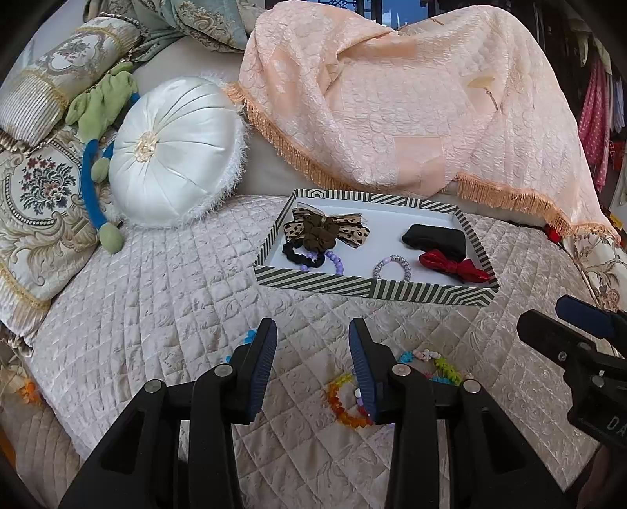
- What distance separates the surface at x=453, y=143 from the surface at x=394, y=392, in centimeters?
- about 48.0cm
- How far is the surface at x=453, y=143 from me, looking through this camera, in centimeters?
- about 37.2cm
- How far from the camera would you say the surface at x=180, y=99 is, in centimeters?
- about 36.0cm
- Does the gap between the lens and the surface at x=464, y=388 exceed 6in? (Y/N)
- N
